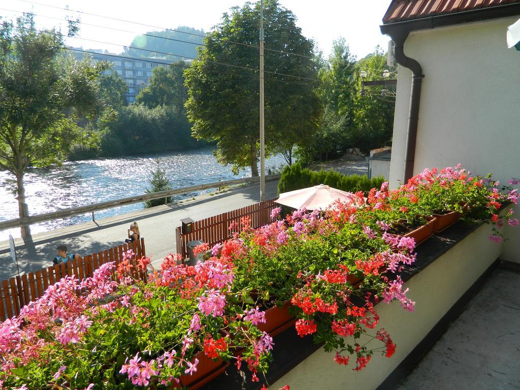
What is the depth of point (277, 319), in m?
2.252
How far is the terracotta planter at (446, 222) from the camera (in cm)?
430.5
